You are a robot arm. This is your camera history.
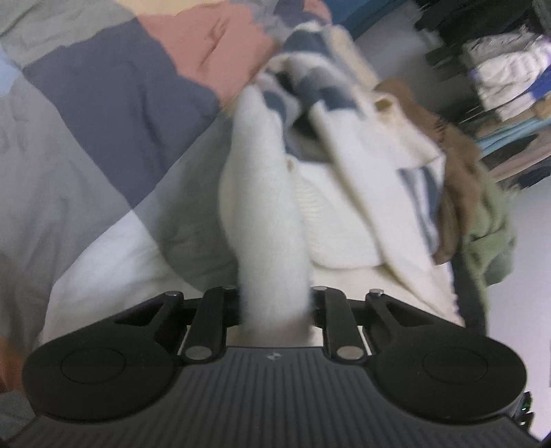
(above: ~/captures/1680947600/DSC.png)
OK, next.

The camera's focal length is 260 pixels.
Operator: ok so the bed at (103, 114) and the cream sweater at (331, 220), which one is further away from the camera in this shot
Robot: I'd go with the cream sweater.
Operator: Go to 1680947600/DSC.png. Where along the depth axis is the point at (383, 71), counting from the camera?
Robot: 197.6 centimeters from the camera.
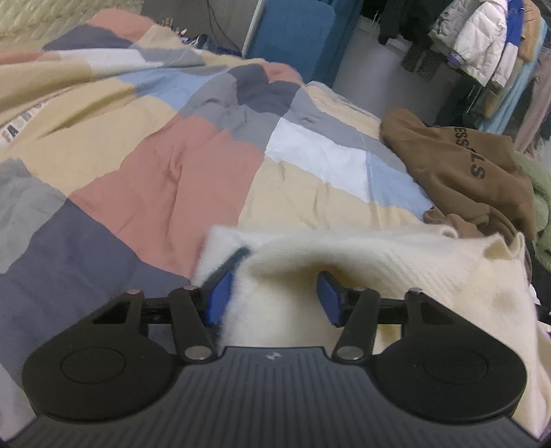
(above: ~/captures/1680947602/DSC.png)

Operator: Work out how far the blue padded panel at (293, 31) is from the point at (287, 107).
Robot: roughly 96.4 centimeters
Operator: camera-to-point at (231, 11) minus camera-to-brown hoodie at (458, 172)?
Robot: The point at (231, 11) sits 64.0 centimeters further back.
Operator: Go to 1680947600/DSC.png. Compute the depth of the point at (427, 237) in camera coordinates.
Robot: The depth is 42.0 centimeters.
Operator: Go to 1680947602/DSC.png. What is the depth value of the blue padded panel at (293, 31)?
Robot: Depth: 113.5 centimeters.
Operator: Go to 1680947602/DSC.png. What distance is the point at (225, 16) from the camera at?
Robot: Approximately 110.1 centimeters.
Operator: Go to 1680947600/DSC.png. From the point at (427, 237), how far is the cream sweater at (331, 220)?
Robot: I get 26.2 centimeters.
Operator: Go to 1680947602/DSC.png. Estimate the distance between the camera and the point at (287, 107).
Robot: 54.7 centimeters, roughly.
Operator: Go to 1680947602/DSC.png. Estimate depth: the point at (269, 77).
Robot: The point at (269, 77) sits about 61.6 centimeters away.
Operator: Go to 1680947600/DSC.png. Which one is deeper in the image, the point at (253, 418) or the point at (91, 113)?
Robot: My answer is the point at (91, 113).
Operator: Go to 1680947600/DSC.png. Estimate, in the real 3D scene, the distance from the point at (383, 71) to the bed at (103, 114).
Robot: I'd say 248.6 centimeters.
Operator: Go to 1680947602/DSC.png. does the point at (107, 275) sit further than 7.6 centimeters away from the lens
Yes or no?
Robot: Yes
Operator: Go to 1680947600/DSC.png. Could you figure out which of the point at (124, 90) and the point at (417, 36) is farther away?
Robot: Looks like the point at (417, 36).
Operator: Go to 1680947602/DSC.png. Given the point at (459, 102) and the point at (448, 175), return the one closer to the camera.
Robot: The closer one is the point at (448, 175).
